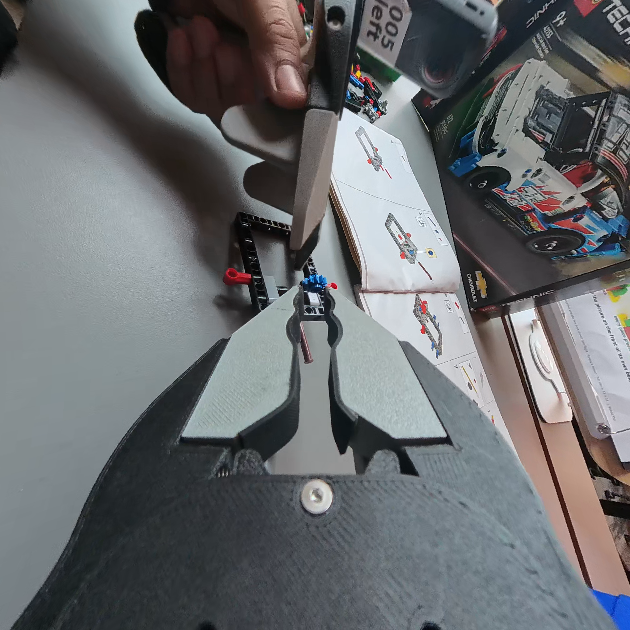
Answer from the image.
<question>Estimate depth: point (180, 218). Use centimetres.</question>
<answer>It's 17.4 centimetres away.</answer>
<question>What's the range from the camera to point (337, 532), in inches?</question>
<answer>The camera is 1.8 inches from point (337, 532).</answer>
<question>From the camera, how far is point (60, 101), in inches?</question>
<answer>6.1 inches, roughly.</answer>
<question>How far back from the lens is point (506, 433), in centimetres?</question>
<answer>Maybe 32.2 centimetres.</answer>
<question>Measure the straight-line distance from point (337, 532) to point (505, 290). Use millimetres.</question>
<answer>Somewhere around 398 millimetres.</answer>
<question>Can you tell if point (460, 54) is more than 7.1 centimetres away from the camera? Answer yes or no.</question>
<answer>yes</answer>
